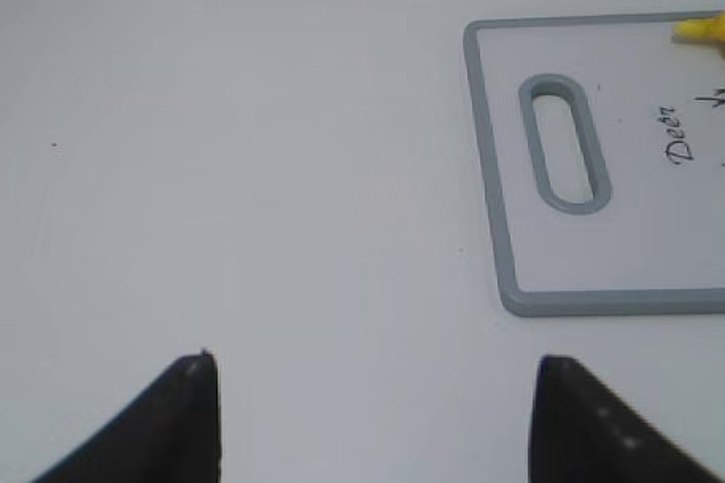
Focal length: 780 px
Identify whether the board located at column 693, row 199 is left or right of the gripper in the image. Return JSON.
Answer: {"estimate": "right"}
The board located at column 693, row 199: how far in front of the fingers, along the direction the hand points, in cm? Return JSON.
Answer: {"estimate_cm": 30.1}
